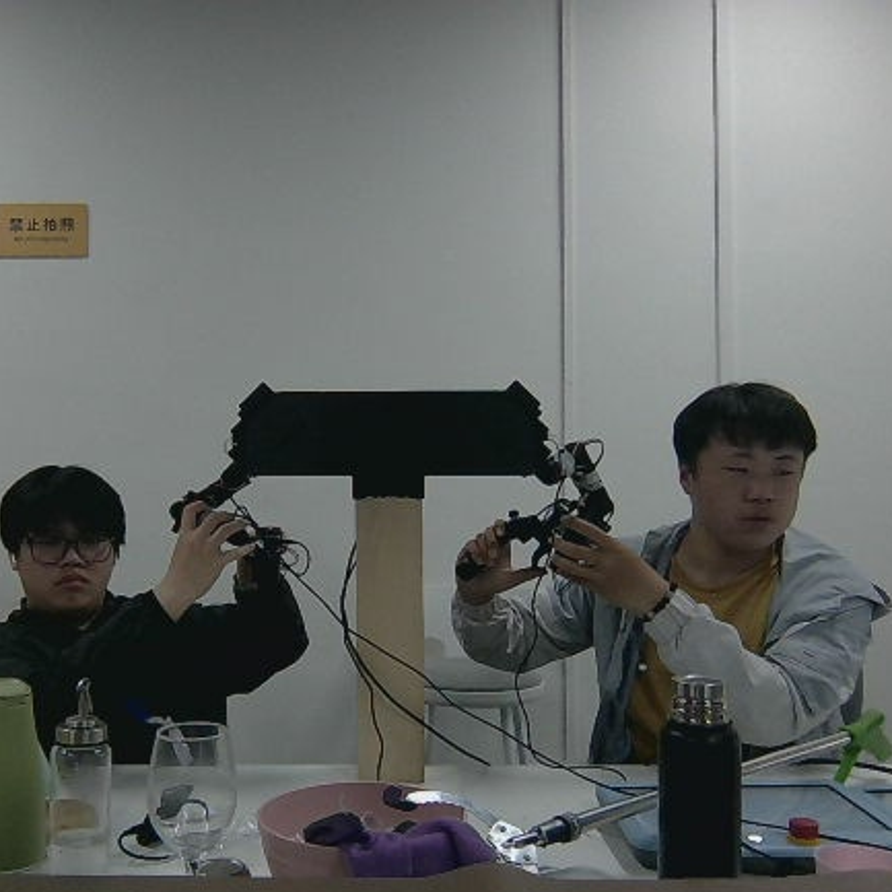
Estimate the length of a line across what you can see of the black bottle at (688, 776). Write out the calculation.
Physical span: about 6.8 cm
Edges: (660, 776), (740, 776)
Span in pixels = 740 - 660 = 80 px
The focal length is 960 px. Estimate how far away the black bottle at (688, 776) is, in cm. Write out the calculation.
Distance from the camera = focal length * physical span / span in pixels = 960 * 6.8 / 80 = 81.6 cm
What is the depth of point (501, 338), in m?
2.612
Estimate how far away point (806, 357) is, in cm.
258.1
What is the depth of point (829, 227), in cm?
257.8
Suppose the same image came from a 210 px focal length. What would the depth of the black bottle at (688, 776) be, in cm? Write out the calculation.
Distance from the camera = focal length * physical span / span in pixels = 210 * 6.8 / 80 = 17.9 cm
